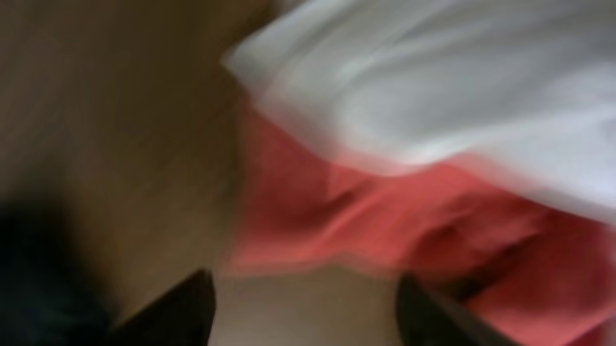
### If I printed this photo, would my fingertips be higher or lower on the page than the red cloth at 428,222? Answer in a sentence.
In the photo, the fingertips appear lower than the red cloth at 428,222.

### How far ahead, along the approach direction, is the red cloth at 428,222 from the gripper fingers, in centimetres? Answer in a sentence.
The forward distance from the fingertips along the tool axis to the red cloth at 428,222 is 4.6 cm.

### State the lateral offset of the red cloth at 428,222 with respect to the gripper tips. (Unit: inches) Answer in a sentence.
Centering the tool tip on the red cloth at 428,222 calls for a sideways translation of 2.2 in to the right.

